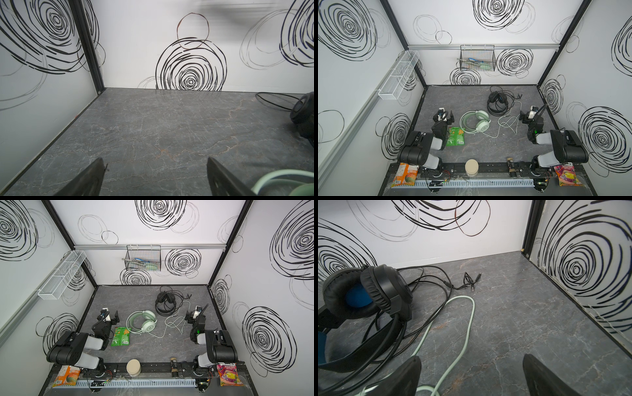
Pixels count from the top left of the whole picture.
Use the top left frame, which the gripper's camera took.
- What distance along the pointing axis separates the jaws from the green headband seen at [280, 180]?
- 0.051 m.
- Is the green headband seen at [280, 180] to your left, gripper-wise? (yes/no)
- No.
